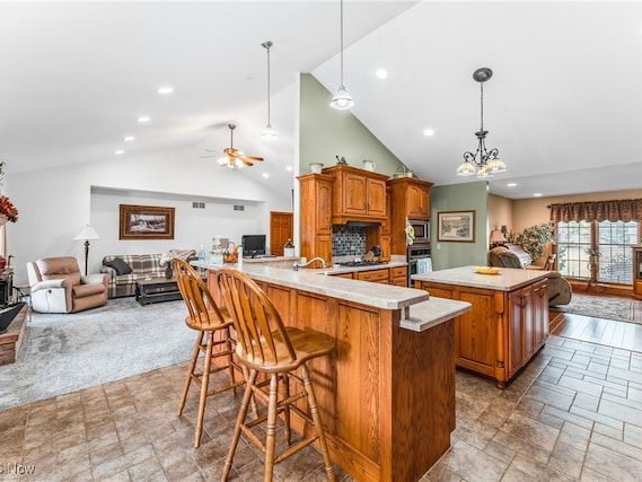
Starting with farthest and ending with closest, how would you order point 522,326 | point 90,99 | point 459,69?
1. point 459,69
2. point 90,99
3. point 522,326

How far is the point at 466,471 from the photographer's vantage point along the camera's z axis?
5.44ft

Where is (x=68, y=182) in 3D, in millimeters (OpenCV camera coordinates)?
(-5089, -1188, 6471)

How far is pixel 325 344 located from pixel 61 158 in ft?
21.0

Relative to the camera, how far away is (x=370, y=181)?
201 inches

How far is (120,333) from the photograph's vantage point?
14.1 ft

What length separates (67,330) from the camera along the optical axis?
14.6 feet

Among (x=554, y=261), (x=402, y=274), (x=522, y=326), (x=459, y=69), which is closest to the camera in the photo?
(x=522, y=326)

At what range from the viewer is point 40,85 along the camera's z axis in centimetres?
270

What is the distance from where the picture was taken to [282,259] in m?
4.34

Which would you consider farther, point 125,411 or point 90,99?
point 90,99

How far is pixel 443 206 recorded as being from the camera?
6.63m

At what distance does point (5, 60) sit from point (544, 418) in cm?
452

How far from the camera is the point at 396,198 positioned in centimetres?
574

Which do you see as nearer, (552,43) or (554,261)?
(552,43)

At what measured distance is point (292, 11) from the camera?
9.20 ft

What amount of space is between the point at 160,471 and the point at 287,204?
8.46 meters

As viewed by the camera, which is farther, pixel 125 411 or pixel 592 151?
pixel 592 151

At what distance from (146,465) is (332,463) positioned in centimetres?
105

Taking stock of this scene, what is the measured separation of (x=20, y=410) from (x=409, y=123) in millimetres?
5599

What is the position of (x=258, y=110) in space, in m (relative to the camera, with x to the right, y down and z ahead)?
(-1.13, -2.42, 5.77)

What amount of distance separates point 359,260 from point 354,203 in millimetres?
1099

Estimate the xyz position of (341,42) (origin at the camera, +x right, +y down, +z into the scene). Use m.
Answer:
(0.26, -2.43, 3.78)
